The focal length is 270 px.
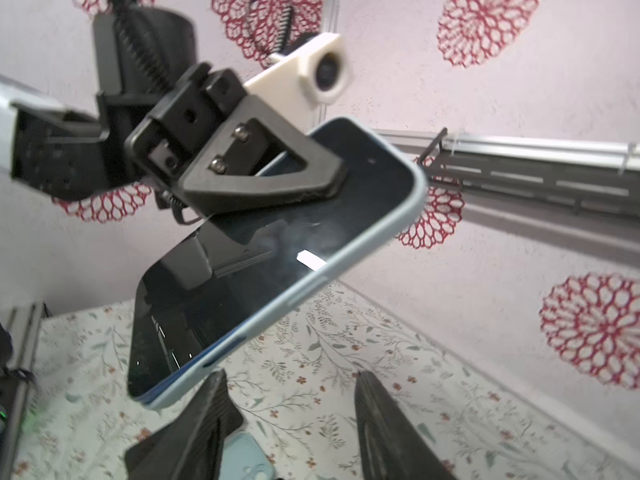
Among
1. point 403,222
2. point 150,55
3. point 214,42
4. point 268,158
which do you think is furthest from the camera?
point 214,42

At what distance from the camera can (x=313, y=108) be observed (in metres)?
0.191

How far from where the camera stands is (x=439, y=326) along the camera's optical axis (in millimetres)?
691

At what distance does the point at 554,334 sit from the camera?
539 millimetres

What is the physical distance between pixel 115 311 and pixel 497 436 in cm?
75.8

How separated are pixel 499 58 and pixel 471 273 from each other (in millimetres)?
404

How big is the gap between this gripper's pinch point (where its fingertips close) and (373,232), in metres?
0.058

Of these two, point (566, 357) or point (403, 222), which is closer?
point (403, 222)

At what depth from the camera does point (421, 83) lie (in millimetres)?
652

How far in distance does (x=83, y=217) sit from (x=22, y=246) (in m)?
0.120

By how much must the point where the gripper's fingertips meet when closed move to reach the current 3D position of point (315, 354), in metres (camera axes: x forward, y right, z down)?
(0.461, -0.001, 0.169)

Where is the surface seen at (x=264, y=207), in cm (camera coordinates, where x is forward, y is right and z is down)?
(12.9, -2.8, -1.5)

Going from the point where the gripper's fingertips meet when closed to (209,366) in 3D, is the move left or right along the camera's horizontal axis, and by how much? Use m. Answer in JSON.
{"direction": "left", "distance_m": 0.033}

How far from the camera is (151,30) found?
16.7cm

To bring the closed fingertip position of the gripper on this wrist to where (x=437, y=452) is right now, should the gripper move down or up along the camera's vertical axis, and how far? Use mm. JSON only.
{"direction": "down", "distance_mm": 242}

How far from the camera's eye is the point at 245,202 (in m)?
0.126

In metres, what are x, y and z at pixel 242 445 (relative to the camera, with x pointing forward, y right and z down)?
(0.371, -0.110, 0.267)

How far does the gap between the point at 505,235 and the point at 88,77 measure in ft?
2.906

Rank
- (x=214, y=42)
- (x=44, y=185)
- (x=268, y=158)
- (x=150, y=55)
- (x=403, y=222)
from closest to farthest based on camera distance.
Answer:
(x=403, y=222), (x=268, y=158), (x=150, y=55), (x=44, y=185), (x=214, y=42)

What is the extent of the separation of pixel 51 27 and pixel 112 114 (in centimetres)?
50.9

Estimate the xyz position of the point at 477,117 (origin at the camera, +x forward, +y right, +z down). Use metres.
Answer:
(0.579, 0.318, -0.235)

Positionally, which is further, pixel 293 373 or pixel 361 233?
pixel 293 373

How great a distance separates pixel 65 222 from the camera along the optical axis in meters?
0.535

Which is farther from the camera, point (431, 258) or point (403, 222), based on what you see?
point (431, 258)

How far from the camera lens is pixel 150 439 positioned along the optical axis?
34.7 cm

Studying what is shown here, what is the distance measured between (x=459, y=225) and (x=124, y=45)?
0.649m

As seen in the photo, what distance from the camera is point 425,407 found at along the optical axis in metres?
0.486
